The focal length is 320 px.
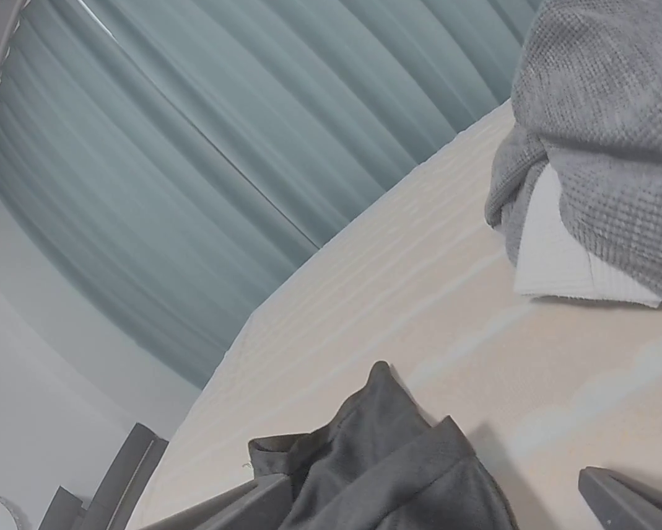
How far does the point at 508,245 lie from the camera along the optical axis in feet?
0.64

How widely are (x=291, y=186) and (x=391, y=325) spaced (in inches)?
48.71

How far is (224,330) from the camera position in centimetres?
198.9

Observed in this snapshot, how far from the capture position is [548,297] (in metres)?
0.15

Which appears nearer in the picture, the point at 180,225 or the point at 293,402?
the point at 293,402

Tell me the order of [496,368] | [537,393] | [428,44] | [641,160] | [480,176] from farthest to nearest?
1. [428,44]
2. [480,176]
3. [496,368]
4. [537,393]
5. [641,160]

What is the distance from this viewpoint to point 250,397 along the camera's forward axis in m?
0.51

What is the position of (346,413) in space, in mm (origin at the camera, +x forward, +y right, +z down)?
(213, 7, 103)

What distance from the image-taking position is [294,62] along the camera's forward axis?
3.934ft

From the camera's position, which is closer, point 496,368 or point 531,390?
point 531,390

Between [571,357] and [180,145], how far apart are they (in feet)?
5.66

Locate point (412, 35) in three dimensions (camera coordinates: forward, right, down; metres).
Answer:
(1.043, 0.240, -0.852)

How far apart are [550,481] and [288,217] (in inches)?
58.33

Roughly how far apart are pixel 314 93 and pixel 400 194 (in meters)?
0.69

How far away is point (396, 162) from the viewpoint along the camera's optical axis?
1256 mm

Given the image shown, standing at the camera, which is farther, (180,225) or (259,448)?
(180,225)

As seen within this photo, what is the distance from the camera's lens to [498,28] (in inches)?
37.31

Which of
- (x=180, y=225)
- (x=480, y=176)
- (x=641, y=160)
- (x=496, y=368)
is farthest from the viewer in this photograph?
(x=180, y=225)

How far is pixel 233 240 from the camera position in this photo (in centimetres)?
165.0

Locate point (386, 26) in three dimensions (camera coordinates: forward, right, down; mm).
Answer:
(1053, 147, -881)

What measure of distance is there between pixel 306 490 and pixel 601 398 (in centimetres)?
17.0

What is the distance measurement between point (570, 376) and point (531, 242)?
2.87 inches

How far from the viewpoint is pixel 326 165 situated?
1345mm
